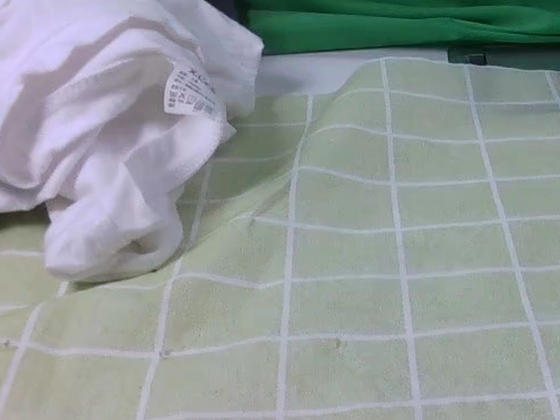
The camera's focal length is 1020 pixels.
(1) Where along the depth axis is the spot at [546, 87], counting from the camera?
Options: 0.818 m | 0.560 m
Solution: 0.560 m
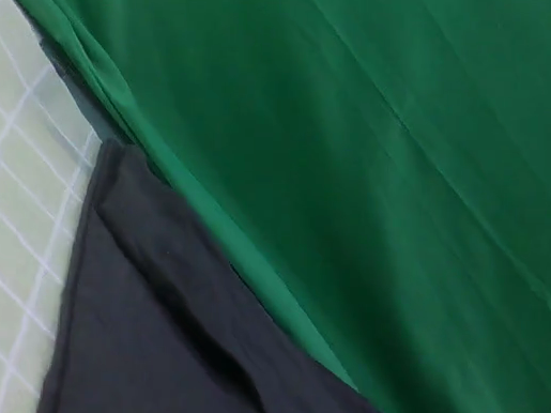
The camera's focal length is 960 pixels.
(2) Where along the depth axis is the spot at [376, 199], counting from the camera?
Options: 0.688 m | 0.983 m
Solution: 0.688 m
